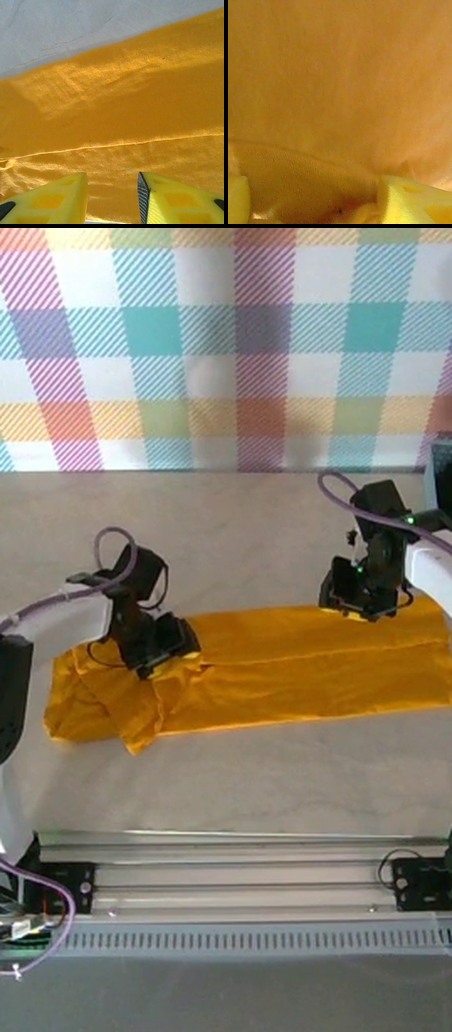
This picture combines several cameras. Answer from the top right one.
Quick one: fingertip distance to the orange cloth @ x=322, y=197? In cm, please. 1.5 cm
